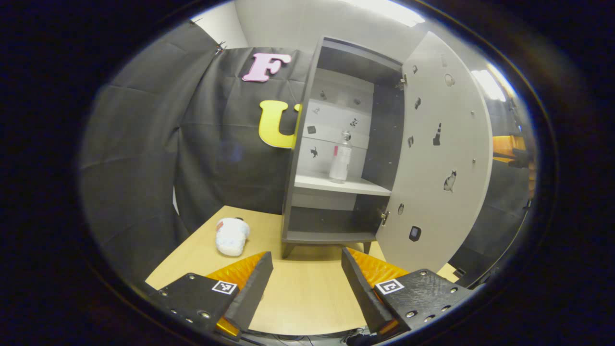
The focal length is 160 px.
Question: What's the depth to the point at (368, 204) in centimetres? Answer in JSON.
Answer: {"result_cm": 65.5}

Question: Depth reading at the point at (344, 113) in centimetres? Answer in JSON.
Answer: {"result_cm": 72.5}

Question: Pick the nearer of the point at (314, 228) and the point at (393, 260). Answer in JSON.
Answer: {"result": "point at (393, 260)"}

Question: Guess how far the point at (342, 105) is from the lens. In centimetres, please. Answer in JSON.
Answer: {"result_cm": 71.6}

Question: How far is the point at (201, 240) from where the picture was taken in centimetres? Answer in JSON.
Answer: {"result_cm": 50.2}

Question: Give the depth of the point at (322, 83) relative to the camera. In centimetres, please. Answer in JSON.
Answer: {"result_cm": 68.0}

Question: distance from the point at (201, 240) to the point at (393, 260) in centimetres? Answer in JSON.
Answer: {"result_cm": 76.4}

